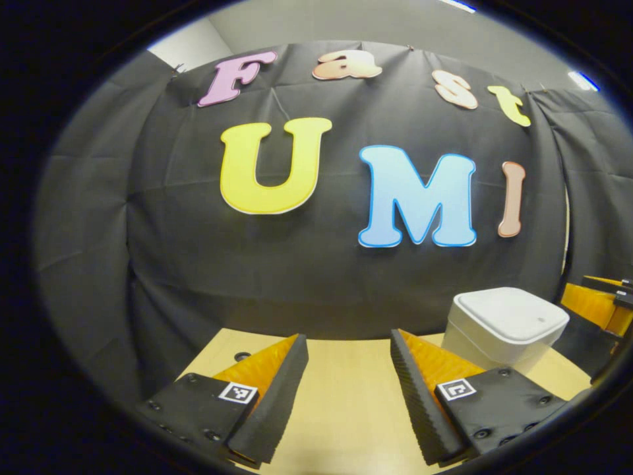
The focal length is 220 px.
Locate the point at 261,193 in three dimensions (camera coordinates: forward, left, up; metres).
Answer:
(0.562, 0.155, 0.137)

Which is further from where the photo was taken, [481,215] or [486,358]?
[481,215]

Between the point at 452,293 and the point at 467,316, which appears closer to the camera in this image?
the point at 467,316

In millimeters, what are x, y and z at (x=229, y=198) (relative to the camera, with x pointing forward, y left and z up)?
(569, 256, 126)

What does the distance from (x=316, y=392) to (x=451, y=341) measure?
0.38m

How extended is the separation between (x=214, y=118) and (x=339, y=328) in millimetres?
914

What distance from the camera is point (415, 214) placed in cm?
55.3

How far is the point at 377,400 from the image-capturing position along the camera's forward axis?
379 mm

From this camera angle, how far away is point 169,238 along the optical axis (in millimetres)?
601

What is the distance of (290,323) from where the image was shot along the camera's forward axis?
0.64 metres

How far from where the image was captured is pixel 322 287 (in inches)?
23.67

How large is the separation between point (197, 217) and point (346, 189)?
464mm

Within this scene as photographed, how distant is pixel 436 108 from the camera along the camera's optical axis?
51.4 centimetres

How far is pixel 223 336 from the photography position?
658 mm

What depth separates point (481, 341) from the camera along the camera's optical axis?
223mm

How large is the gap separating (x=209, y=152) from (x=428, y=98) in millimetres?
770

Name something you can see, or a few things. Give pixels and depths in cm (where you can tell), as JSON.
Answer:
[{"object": "light wooden table", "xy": [346, 409]}, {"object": "bin", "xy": [503, 327], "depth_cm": 19.5}, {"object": "black cloth wall", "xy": [320, 263], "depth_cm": 59.1}]

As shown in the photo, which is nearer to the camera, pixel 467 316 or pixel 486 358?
pixel 486 358
